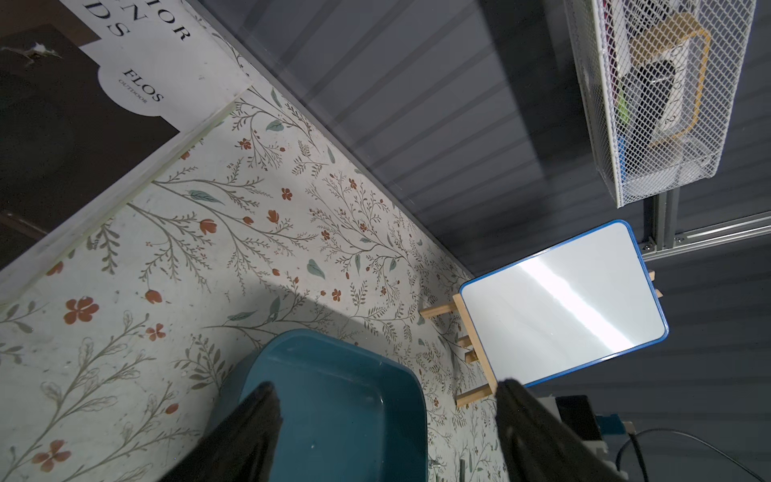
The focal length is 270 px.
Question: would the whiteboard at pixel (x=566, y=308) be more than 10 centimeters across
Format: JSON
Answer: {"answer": true}

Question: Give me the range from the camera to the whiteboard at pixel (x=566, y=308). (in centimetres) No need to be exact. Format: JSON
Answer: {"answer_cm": 47}

